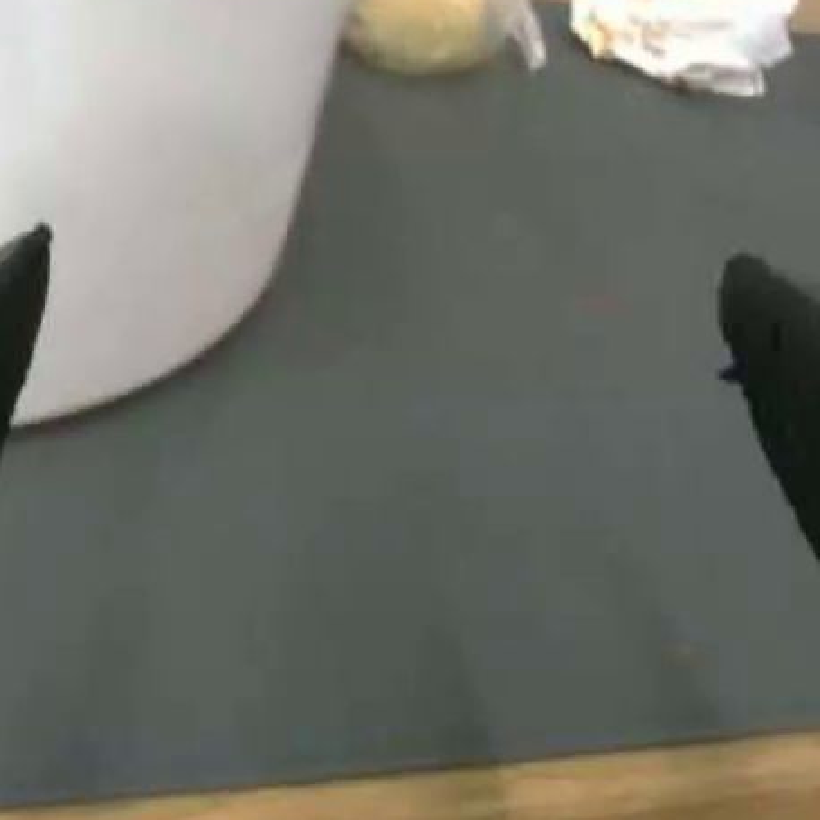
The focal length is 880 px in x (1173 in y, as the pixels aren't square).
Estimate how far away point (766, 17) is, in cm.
39.7
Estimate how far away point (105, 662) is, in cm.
14.7
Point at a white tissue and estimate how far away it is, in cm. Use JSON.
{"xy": [714, 38], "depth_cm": 41.2}
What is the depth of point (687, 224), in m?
0.308
